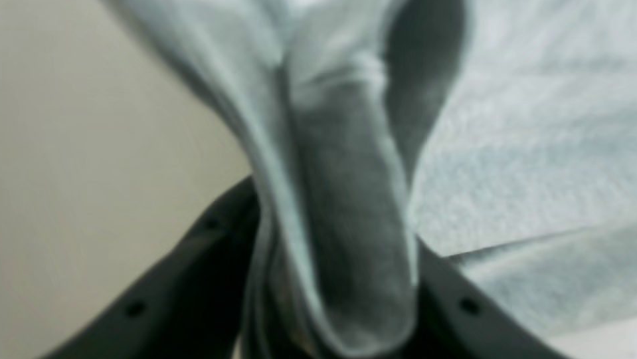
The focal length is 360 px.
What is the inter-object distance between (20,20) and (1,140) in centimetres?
4.0

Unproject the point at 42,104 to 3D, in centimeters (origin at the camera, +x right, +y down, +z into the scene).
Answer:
(-9.4, -2.6, 11.9)

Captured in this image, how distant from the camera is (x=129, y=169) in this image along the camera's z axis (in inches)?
5.07

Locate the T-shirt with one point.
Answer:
[538,145]

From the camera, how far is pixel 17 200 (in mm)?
121

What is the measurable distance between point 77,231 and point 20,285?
28mm

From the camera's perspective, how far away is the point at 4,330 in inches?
4.91

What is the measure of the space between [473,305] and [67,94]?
137 millimetres

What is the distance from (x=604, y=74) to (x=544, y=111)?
35 mm

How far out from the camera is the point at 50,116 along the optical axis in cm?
12.0

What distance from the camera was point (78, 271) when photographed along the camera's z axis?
0.422ft

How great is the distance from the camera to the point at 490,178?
0.153 m

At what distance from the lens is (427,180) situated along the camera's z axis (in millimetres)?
143

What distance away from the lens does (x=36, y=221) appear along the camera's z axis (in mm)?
123

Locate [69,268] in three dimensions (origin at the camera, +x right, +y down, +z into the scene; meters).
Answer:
(-0.091, 0.033, 0.128)
